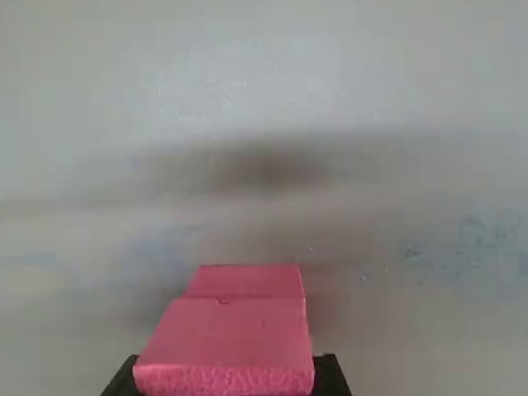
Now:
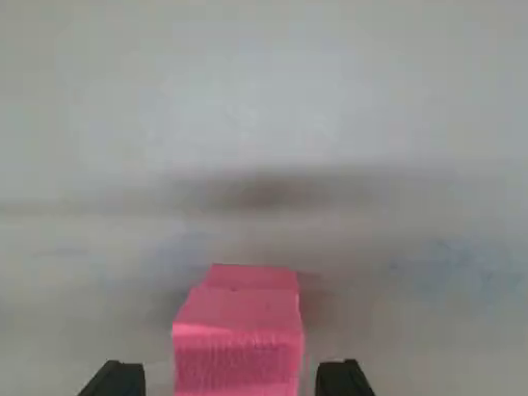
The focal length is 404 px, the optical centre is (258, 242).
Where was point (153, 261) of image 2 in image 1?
[131, 258]
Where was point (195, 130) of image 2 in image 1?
[170, 99]
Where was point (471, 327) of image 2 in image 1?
[504, 316]
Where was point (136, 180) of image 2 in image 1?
[104, 164]
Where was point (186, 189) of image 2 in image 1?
[164, 172]
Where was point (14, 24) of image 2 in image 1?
out of view
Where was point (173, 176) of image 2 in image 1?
[147, 156]
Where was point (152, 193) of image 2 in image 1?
[124, 179]
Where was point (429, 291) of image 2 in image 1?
[455, 277]
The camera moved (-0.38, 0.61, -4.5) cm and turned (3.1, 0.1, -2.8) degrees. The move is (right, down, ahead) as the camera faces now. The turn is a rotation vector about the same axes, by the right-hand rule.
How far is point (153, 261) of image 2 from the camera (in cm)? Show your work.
Match in image 1: (131, 258)
Lens distortion: small
With the camera's turn undone = (131, 258) rotated by (-3.1, -0.1, 2.8) degrees = (129, 274)
Shift in x = 129 - 153 = -24 px
Pixels from centre = 129 - 258 = -129 px
Depth = (focal length · move right - pixels from centre · move ahead) / shift = (404 · (-0.38) - (-129) · (-4.5)) / (-24) = (-153.52 - 580.5) / (-24) = -734.02 / (-24) = 30.6 cm
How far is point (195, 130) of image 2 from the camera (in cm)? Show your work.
Match in image 1: (170, 99)
Lens distortion: small
With the camera's turn undone = (170, 99) rotated by (-3.1, -0.1, 2.8) degrees = (177, 119)
Shift in x = 177 - 195 = -18 px
Pixels from centre = 177 - 258 = -81 px
Depth = (focal length · move right - pixels from centre · move ahead) / shift = (404 · (-0.38) - (-81) · (-4.5)) / (-18) = (-153.52 - 364.5) / (-18) = -518.02 / (-18) = 28.8 cm
